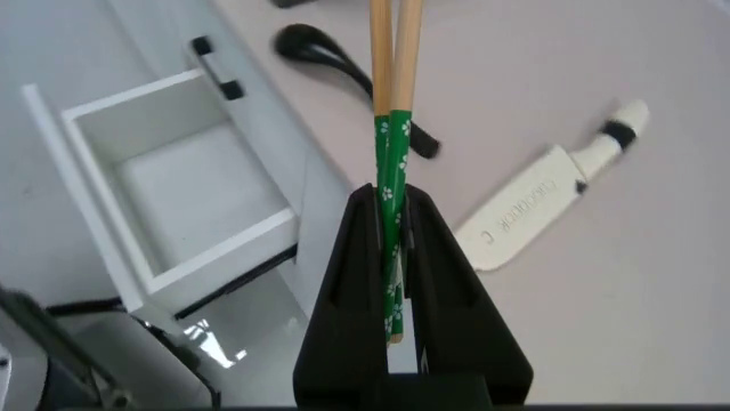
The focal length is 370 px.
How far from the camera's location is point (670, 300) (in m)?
0.274

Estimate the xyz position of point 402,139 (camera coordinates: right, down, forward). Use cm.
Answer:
(1.2, -2.0, 10.9)

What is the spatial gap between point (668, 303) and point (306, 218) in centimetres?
36.2

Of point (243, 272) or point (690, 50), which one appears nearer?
point (690, 50)

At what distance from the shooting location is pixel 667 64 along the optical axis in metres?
0.387

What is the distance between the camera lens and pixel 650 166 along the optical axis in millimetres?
324

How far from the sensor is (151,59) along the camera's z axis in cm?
113.7

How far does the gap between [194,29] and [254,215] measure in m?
0.311

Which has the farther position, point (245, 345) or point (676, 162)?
point (245, 345)

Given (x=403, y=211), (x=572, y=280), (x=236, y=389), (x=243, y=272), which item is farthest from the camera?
(x=236, y=389)

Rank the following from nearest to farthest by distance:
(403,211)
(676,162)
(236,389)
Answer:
(403,211)
(676,162)
(236,389)

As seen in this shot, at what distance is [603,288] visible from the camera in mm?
268

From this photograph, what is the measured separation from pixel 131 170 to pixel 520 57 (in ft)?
2.139

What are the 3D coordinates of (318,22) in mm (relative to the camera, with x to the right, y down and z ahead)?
(-36, -163, 321)

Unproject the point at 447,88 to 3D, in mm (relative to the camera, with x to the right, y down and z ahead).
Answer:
(75, -103, 316)

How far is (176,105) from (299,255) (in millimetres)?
342

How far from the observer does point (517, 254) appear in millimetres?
266

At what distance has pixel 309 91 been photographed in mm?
291

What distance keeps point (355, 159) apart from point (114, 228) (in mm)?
392

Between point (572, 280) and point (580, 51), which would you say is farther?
point (580, 51)

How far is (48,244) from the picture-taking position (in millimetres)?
948

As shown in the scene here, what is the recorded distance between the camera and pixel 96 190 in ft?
1.673

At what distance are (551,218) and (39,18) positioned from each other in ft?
5.206
